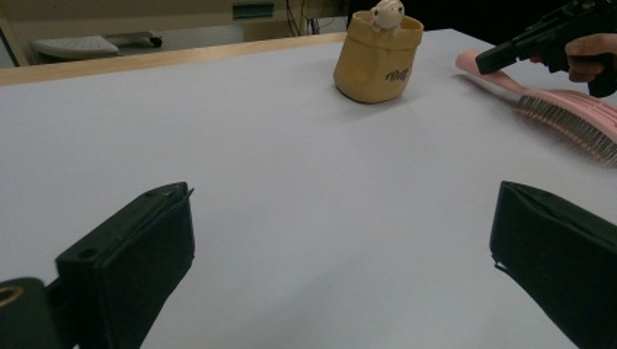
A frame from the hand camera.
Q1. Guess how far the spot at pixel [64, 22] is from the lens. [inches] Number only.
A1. 43.0

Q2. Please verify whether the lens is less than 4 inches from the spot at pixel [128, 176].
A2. Nope

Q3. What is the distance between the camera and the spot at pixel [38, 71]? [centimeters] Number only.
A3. 32.0

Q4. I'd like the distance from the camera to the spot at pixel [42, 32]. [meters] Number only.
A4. 1.072

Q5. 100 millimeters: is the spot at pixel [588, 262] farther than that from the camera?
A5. Nope

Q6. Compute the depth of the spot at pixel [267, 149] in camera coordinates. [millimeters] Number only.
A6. 260

